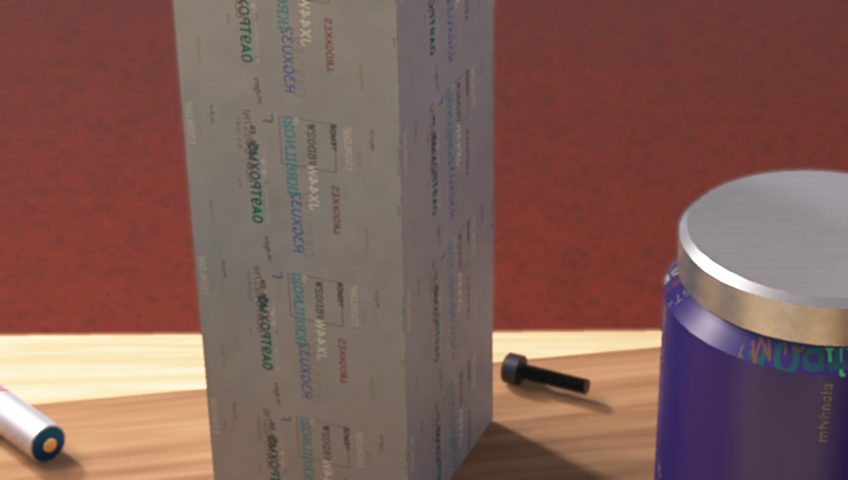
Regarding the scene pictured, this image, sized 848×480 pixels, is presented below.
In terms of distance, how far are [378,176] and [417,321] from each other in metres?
0.054

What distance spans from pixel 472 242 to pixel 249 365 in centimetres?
8.2

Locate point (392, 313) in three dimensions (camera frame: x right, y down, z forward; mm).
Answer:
(-9, 22, 543)

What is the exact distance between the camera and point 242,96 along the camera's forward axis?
529mm

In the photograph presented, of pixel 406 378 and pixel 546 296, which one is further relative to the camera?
pixel 546 296

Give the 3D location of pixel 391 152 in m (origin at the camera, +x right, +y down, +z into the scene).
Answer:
(-0.009, -0.025, 0.517)

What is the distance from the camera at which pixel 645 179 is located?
2782 mm

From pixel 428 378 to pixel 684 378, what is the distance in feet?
0.339

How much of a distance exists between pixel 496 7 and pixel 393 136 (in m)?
2.967

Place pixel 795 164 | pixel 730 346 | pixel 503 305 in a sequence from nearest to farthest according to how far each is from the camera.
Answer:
pixel 730 346 → pixel 503 305 → pixel 795 164

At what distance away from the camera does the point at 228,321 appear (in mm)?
570

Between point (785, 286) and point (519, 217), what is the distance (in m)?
2.211

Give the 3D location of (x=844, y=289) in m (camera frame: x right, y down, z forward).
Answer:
(0.108, 0.013, 0.464)

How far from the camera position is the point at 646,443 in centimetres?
62.5

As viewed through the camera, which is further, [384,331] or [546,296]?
[546,296]

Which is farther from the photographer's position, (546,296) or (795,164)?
(795,164)

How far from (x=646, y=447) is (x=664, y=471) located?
0.343 feet

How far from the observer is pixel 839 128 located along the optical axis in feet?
9.632

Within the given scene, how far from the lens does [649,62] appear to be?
3.196 metres

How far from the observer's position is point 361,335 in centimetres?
55.1

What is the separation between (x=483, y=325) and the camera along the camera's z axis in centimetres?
61.2

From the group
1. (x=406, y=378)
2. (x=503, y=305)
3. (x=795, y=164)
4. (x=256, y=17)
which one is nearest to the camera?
(x=256, y=17)

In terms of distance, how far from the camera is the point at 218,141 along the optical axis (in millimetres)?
540
